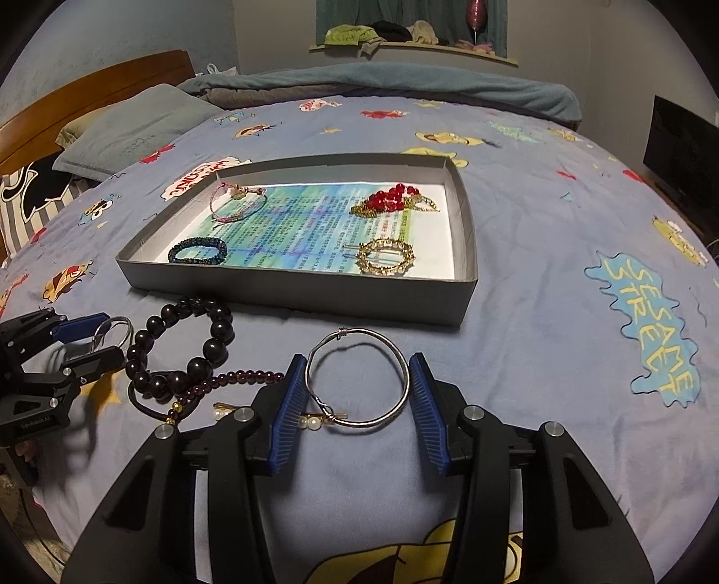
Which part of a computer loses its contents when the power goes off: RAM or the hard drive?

RAM

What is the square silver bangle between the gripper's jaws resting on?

The bangle is round, not square.

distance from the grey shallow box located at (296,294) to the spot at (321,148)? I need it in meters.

Estimated: 0.355 m.

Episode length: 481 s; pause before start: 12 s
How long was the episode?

The episode lasted 481 seconds.

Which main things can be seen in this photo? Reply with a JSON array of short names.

["shallow box", "bracelets", "silver bangle", "hair clip", "bedspread", "pillows", "blanket", "headboard", "dark screen", "robot grippers"]

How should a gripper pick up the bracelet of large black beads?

Grip it gently by a few beads and lift slowly so the string isn't strained.

